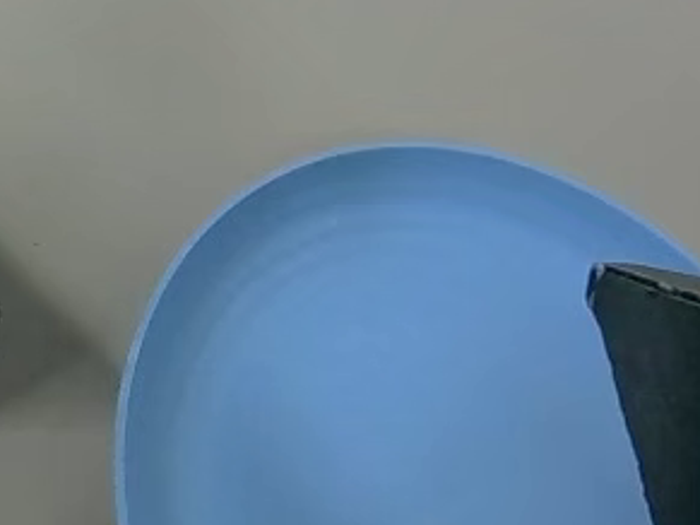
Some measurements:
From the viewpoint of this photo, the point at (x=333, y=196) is 10.8in away.
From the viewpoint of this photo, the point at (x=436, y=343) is 11.1in away.
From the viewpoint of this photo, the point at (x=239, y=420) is 9.7in away.
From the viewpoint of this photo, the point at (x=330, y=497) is 9.8in away.
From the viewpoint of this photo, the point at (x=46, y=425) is 9.3in away.
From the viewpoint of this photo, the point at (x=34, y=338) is 9.6in away.
